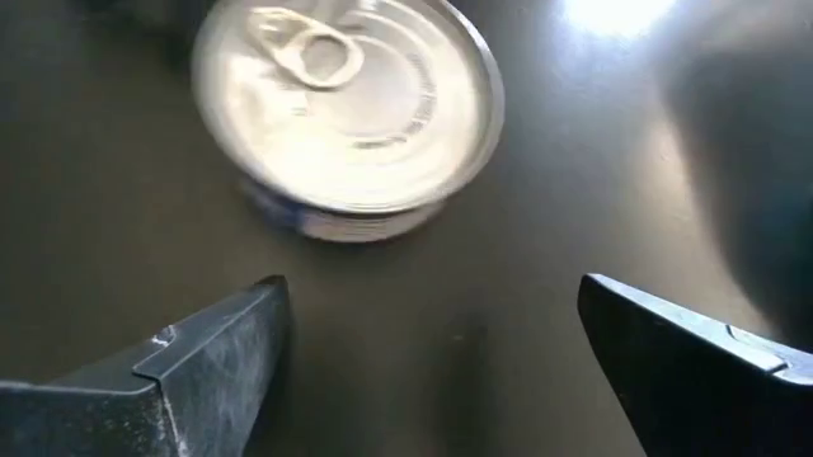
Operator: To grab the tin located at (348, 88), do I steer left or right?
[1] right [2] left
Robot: 2
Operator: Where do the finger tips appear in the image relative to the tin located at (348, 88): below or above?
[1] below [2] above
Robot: 1
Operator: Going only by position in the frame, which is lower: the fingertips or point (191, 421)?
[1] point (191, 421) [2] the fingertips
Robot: 1
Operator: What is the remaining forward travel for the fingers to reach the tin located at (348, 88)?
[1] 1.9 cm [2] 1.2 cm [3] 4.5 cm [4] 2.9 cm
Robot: 4
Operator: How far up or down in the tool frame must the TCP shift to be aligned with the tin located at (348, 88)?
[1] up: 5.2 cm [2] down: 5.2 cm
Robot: 1
